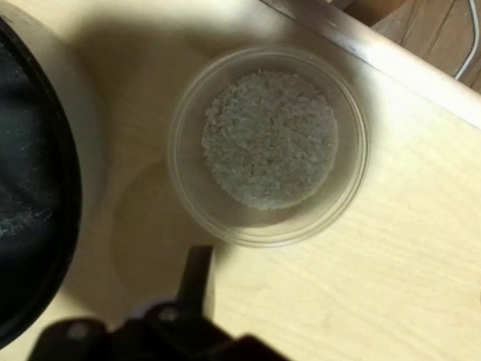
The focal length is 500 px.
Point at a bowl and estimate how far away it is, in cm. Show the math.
Location: (248, 226)
Edge pixels: (168, 146), (368, 146)
Size in the image = 368 - 168 = 200 px
Real size: about 15.9 cm
Distance = focal length * real size / size in the image = 500 * 15.9 / 200 = 39.8 cm
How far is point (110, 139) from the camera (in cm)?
40.1
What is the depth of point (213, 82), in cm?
38.0
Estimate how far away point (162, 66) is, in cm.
38.5
